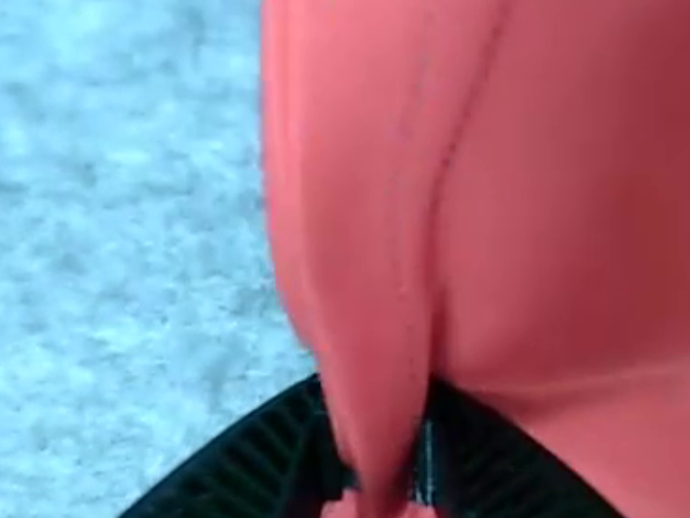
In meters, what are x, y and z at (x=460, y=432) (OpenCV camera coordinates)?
(0.015, 0.023, 0.113)

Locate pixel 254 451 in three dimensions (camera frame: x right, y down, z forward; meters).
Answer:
(-0.011, 0.024, 0.109)

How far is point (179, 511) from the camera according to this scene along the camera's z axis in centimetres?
9.9

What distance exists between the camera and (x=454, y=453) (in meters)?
0.11

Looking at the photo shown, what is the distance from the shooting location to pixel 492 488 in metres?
0.10

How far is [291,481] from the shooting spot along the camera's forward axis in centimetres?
10.4

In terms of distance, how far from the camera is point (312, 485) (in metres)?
0.11

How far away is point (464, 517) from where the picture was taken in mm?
96

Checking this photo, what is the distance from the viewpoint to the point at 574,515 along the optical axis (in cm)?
9.4

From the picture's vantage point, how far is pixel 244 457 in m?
0.11

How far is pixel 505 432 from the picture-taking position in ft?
0.36

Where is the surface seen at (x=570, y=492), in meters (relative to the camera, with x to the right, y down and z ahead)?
(0.026, 0.027, 0.098)
